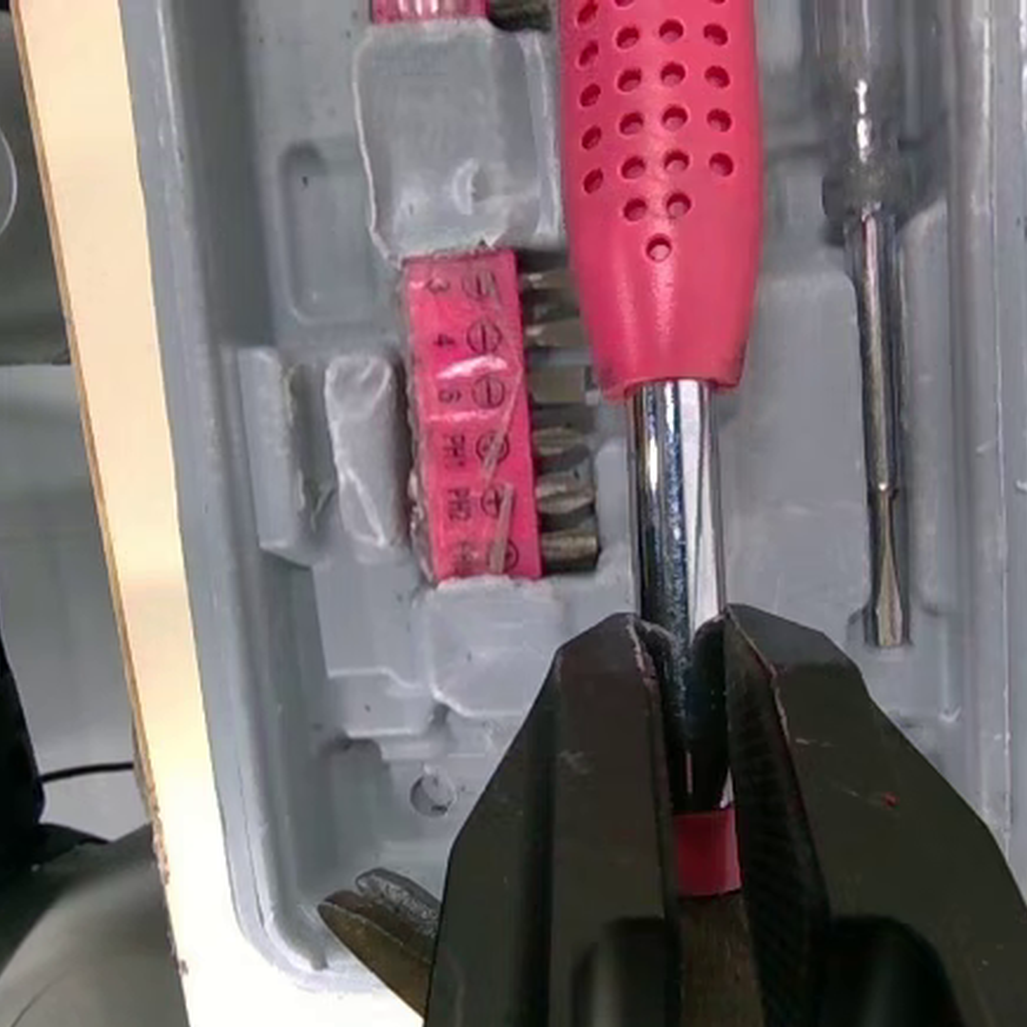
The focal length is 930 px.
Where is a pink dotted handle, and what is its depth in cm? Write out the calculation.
Position in the image: (663, 175)
Edges: (567, 199), (763, 195)
Apparent span = sqrt((763 - 567)^2 + (199 - 195)^2) = 196 px
Physical span ≈ 2.3 cm
Distance from the camera = focal length * physical span / apparent span = 930 * 2.3 / 196 = 10.9 cm
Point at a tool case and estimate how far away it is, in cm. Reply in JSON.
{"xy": [323, 147], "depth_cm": 13.8}
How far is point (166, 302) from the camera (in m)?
0.134
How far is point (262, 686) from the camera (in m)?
0.143
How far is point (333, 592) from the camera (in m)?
0.144
